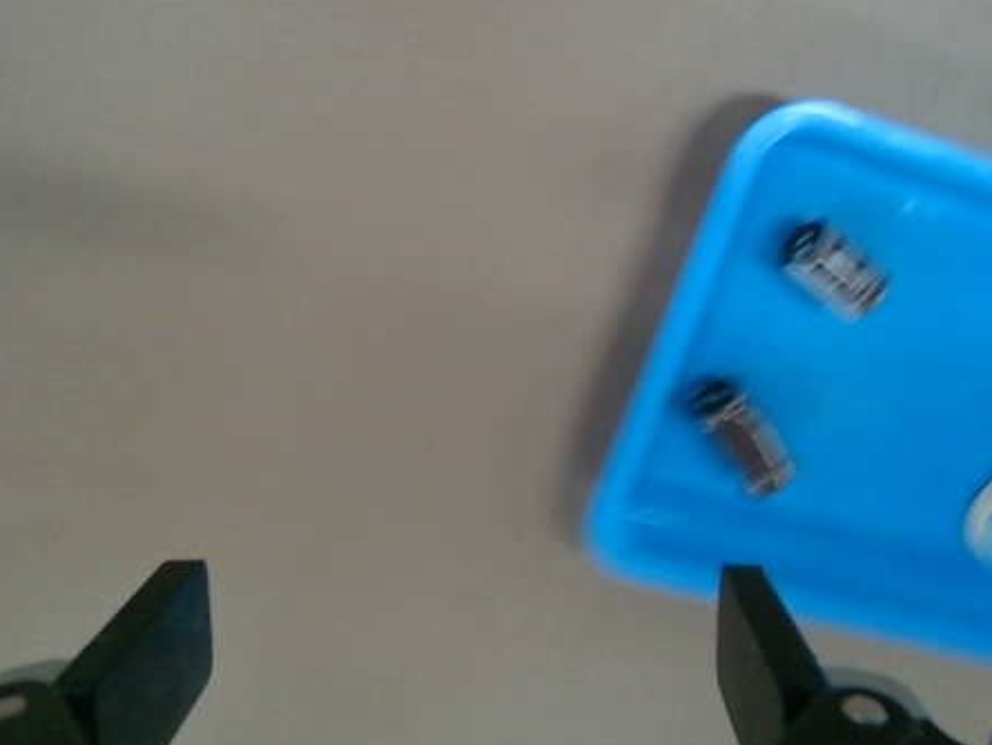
[request] Can you estimate how wide the small dark component at (825, 264) actually is, in millimeters? Tell me briefly.
[reply] Looks like 30 mm.
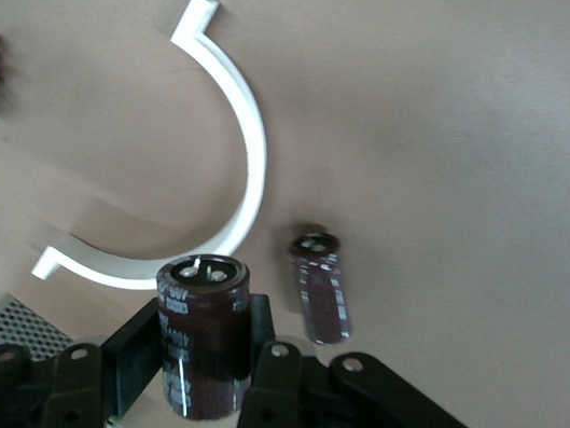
[request] Can you estimate how wide the capacitor at (313, 250) actually is, in millimeters? Tell me briefly.
[reply] Looks like 24 mm.
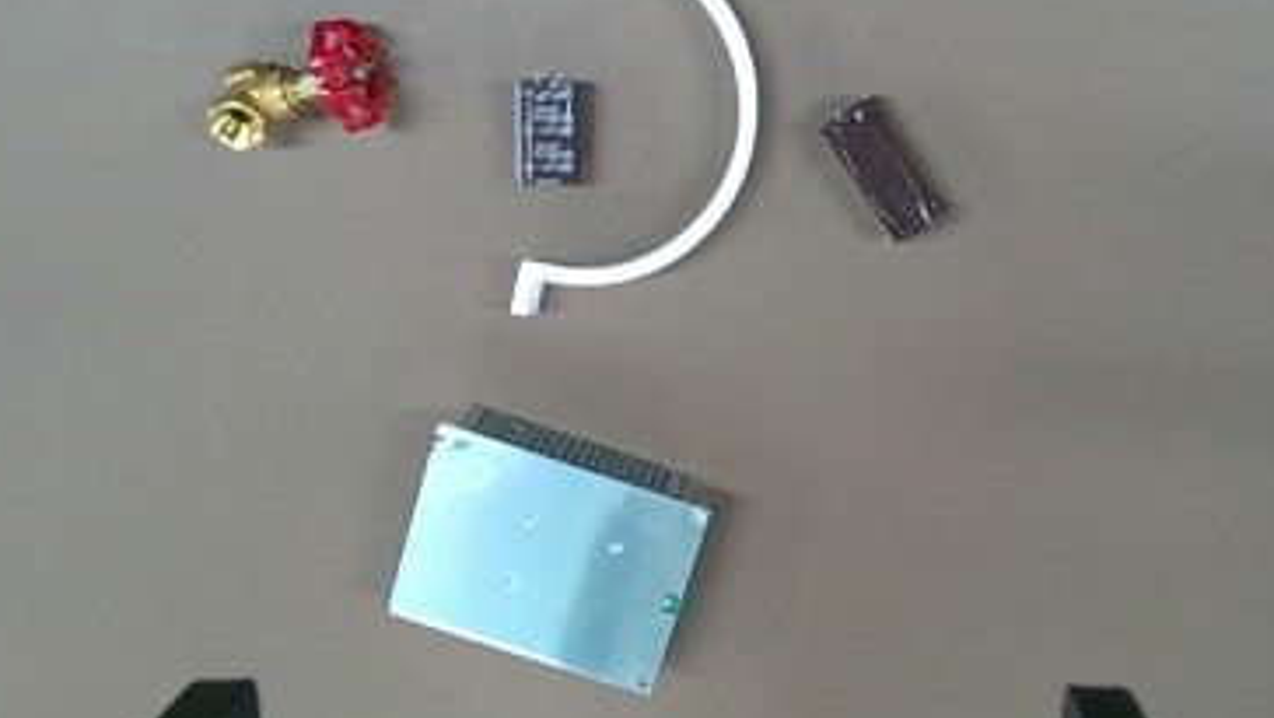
[request] Can you estimate how wide the metal box at (551, 541) actually is, in millimeters? Tell me briefly.
[reply] Looks like 129 mm.
